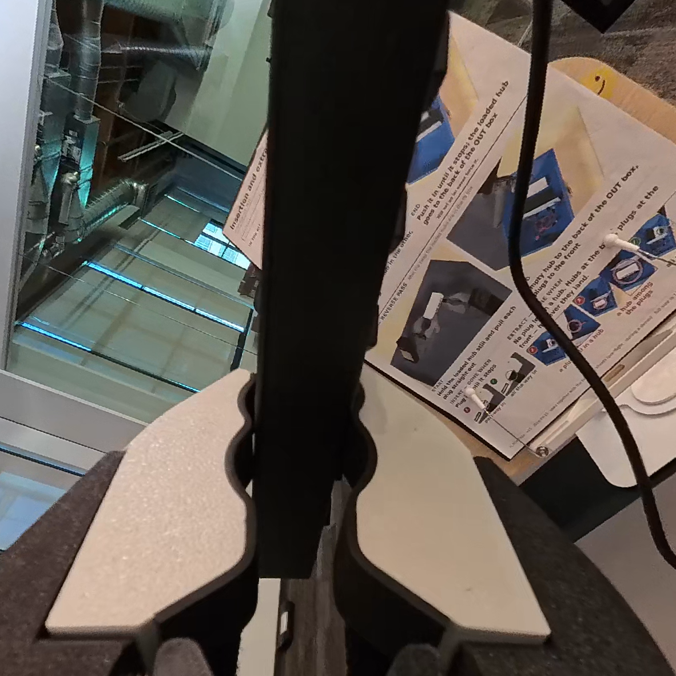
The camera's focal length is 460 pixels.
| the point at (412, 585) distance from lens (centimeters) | 6.5 |
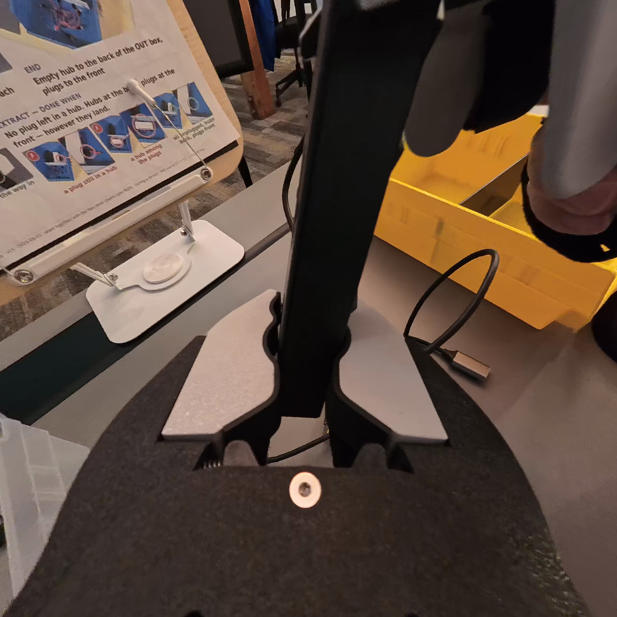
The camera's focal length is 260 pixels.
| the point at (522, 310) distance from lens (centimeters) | 27.0 |
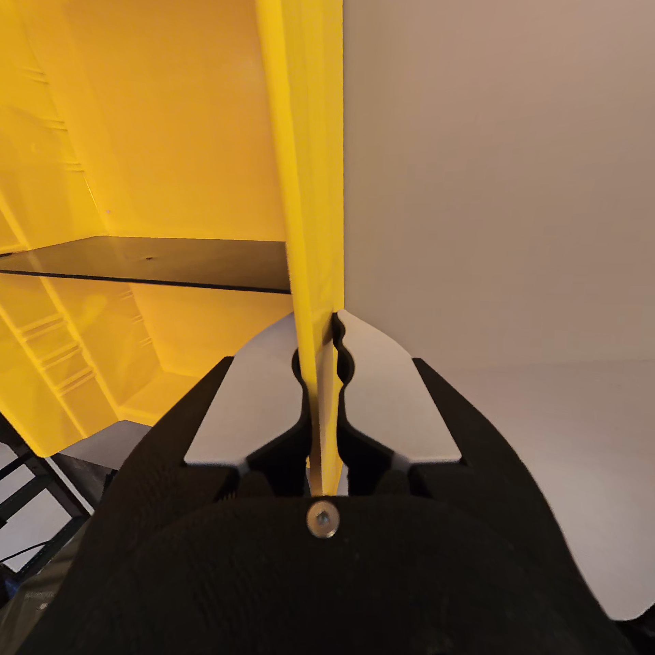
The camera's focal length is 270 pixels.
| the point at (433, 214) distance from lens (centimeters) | 14.4 |
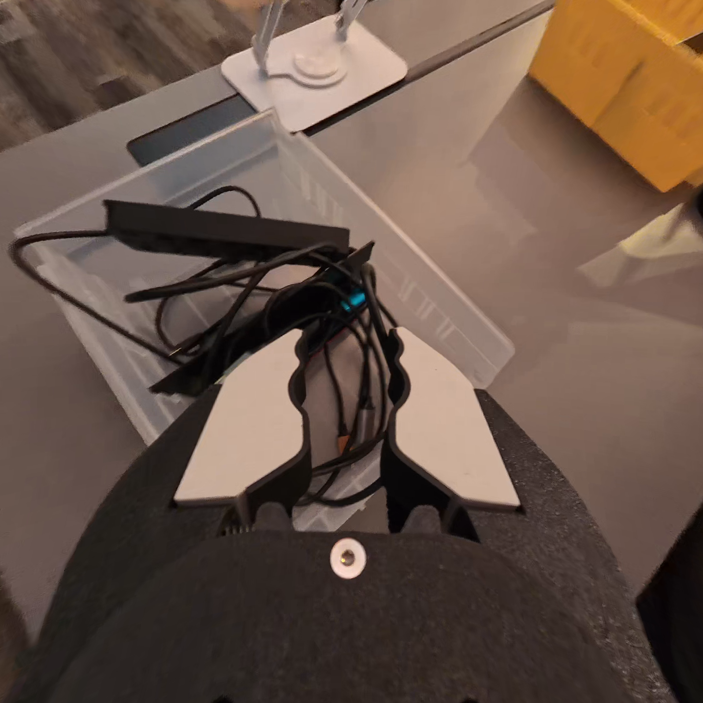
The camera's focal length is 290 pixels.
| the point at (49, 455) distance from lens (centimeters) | 25.0 |
